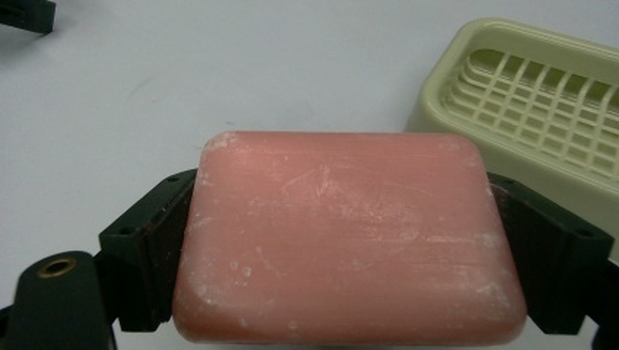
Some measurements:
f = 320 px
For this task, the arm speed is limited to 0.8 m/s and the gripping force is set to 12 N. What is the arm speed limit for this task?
The arm speed limit is 0.8 m/s.
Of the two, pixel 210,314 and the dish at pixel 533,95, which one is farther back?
the dish at pixel 533,95
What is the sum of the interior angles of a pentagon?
The interior angles of a pentagon sum to 540 degrees.
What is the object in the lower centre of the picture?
It is a pink bar of soap with rounded corners.
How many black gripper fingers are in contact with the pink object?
Two fingers.
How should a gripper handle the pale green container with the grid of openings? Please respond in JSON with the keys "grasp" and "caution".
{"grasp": "Hold it by its solid outer rim or sides", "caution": "Use moderate force and avoid pressing on the thin grid bars"}
